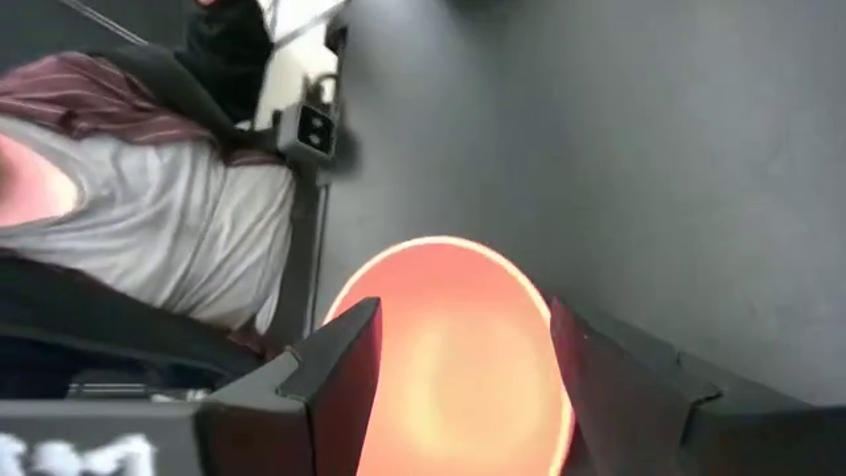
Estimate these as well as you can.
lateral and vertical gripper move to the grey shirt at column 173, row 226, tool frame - 10 inches to the left and 3 inches down
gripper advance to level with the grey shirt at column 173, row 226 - 11 inches
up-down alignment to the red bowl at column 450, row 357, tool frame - 4 inches down
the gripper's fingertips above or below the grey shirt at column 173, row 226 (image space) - below
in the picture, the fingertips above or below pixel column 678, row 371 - above
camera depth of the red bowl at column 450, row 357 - 10 inches
